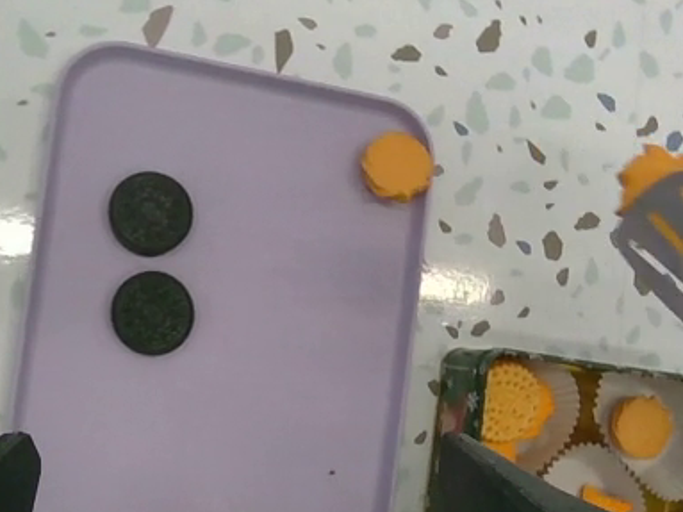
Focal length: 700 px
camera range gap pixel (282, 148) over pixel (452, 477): 10.9 in
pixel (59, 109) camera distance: 14.9 in
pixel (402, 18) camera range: 17.8 in
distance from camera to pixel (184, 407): 14.9 in
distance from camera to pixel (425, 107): 17.7 in
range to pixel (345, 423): 16.0 in
